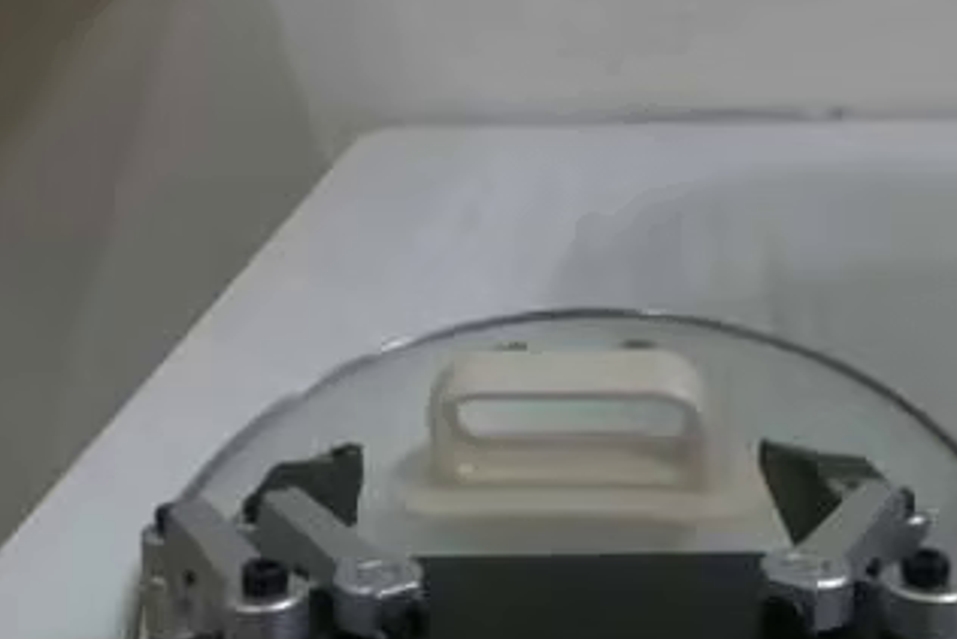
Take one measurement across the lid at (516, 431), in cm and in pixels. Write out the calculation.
Physical size ≈ 26.7 cm
Edges: (243, 431), (940, 431)
Apparent size = 940 - 243 = 697 px
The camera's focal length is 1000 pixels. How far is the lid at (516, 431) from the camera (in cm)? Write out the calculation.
Depth = focal length · physical size / apparent size = 1000 · 26.7 / 697 = 38.3 cm
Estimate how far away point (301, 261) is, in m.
0.538
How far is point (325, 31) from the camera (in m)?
0.711
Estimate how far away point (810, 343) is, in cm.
43.2
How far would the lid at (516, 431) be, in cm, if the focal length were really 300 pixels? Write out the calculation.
Depth = focal length · physical size / apparent size = 300 · 26.7 / 697 = 11.5 cm
